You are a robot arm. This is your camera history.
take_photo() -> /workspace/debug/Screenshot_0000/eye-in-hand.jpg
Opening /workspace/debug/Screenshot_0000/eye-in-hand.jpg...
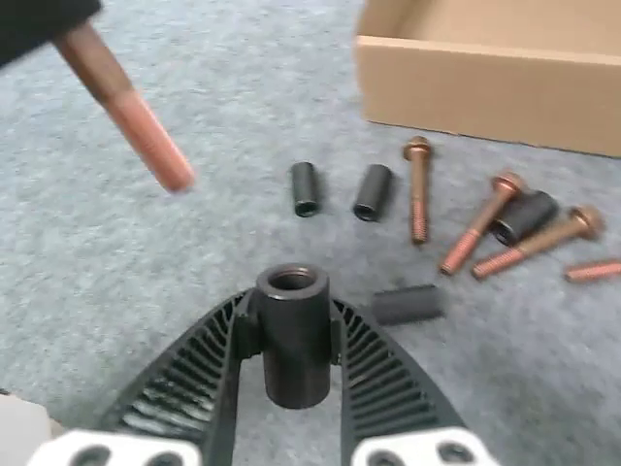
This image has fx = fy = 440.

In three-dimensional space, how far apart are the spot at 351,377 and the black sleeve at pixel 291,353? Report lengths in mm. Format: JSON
{"result_mm": 28}

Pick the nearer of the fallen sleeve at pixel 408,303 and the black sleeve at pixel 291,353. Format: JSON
{"result": "black sleeve"}

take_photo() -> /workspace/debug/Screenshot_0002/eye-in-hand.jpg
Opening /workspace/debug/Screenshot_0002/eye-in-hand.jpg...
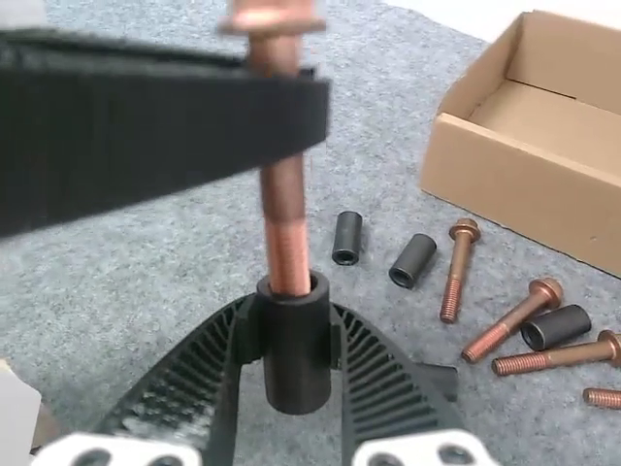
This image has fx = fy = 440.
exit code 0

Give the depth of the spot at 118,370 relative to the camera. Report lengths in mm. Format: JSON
{"result_mm": 247}

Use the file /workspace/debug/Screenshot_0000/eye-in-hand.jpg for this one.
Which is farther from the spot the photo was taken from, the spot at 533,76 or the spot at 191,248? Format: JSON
{"result": "spot at 191,248"}

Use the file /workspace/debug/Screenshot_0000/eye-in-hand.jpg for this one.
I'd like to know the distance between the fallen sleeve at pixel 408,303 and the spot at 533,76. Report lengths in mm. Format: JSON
{"result_mm": 140}

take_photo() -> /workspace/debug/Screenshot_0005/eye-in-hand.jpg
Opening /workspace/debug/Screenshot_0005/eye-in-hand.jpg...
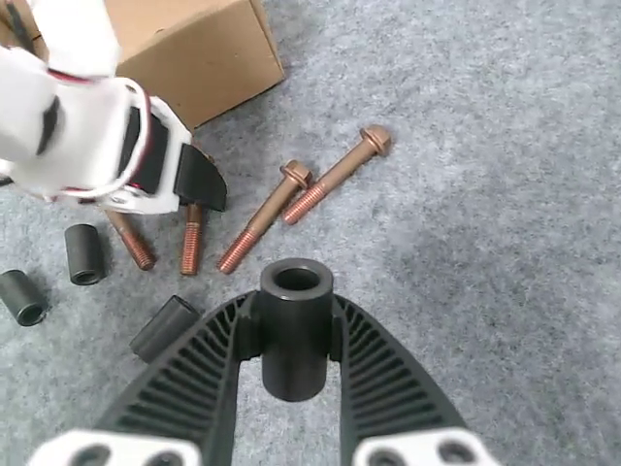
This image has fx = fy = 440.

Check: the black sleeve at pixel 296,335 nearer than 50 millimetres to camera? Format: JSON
{"result": false}

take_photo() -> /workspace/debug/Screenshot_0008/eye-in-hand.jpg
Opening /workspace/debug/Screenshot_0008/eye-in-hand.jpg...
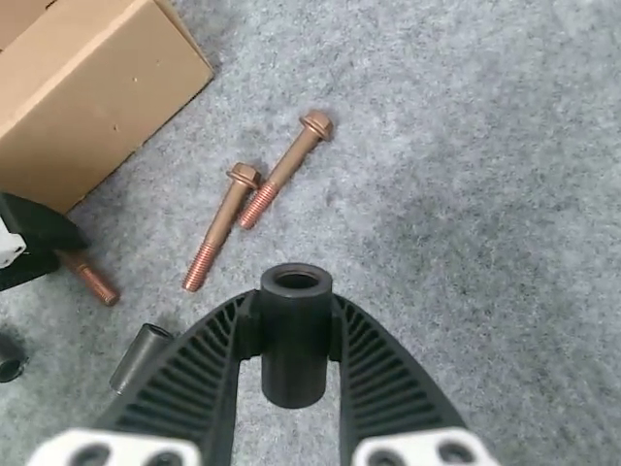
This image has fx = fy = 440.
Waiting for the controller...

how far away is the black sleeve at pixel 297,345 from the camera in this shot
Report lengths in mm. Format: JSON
{"result_mm": 116}

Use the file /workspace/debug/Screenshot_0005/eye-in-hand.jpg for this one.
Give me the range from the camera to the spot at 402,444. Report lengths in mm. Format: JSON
{"result_mm": 72}

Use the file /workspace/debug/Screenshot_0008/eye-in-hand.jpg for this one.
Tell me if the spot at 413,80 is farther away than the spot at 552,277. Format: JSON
{"result": true}

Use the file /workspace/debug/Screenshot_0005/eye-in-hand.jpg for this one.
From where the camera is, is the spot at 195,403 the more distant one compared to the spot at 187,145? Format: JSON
{"result": false}

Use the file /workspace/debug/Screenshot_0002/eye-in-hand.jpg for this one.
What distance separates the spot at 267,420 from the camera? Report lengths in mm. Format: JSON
{"result_mm": 232}

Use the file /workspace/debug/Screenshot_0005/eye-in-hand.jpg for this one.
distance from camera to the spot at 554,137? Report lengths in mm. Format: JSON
{"result_mm": 234}

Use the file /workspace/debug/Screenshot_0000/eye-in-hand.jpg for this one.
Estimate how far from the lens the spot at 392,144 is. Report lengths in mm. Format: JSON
{"result_mm": 311}

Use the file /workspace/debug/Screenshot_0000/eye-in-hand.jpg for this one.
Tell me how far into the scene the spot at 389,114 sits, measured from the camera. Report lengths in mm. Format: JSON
{"result_mm": 308}

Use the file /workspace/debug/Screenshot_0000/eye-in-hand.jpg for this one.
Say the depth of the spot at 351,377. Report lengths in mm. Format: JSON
{"result_mm": 97}

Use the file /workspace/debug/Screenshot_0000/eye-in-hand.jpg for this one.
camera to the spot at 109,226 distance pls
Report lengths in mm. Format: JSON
{"result_mm": 316}

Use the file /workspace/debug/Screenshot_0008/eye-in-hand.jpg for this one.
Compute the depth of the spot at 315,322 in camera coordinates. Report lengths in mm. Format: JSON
{"result_mm": 115}

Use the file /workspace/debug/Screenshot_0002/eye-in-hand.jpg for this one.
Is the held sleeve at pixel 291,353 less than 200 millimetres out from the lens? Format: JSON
{"result": true}

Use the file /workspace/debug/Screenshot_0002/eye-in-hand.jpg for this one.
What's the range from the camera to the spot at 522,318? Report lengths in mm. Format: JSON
{"result_mm": 257}

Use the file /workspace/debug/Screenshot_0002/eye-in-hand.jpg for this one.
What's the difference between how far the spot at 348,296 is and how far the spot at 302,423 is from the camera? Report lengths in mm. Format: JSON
{"result_mm": 46}

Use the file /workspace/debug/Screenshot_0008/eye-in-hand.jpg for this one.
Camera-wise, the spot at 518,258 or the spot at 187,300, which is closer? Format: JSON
{"result": "spot at 518,258"}

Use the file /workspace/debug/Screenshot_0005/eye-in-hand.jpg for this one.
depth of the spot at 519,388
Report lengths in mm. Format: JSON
{"result_mm": 193}

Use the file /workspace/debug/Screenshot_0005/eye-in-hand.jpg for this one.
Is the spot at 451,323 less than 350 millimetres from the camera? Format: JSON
{"result": true}

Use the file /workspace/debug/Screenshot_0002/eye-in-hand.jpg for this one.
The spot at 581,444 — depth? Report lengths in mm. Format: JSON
{"result_mm": 225}

